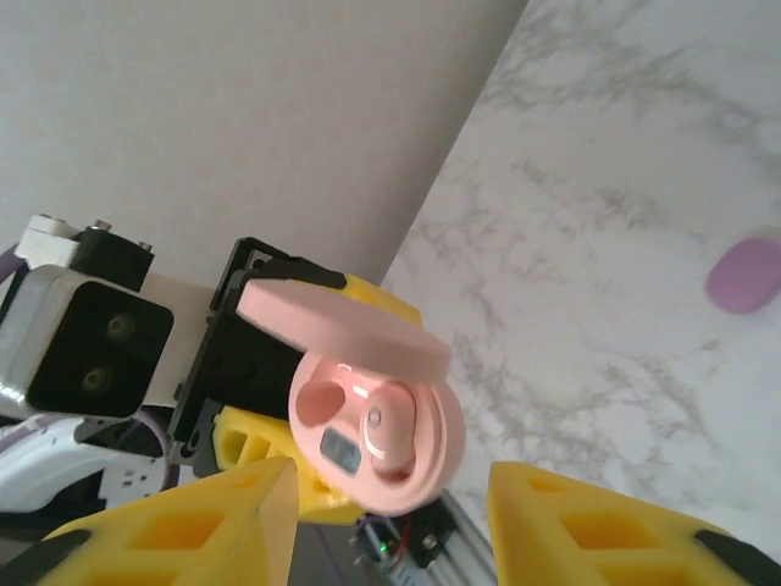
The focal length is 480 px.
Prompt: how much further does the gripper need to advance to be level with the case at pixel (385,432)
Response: 24 millimeters

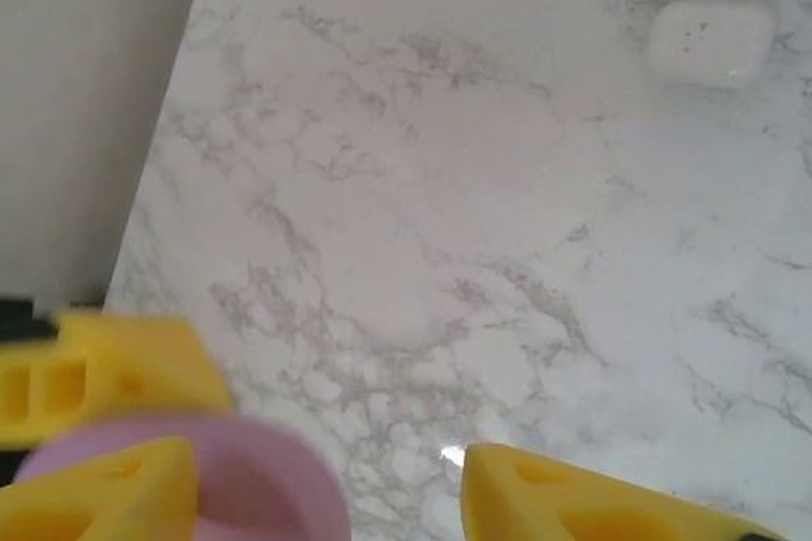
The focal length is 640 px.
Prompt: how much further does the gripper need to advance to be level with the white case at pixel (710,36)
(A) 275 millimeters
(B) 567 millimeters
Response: A

